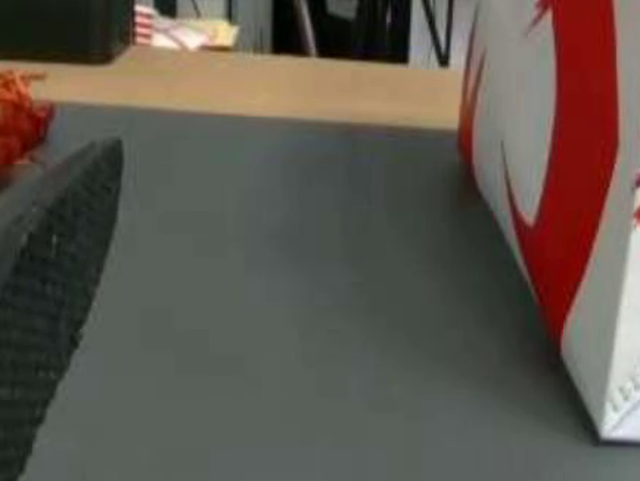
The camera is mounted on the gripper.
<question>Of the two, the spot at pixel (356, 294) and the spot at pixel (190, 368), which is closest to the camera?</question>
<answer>The spot at pixel (190, 368).</answer>
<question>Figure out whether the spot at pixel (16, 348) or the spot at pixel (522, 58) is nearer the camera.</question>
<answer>The spot at pixel (16, 348).</answer>
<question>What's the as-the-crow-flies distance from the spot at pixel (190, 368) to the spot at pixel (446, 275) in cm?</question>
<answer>14.6 cm.</answer>
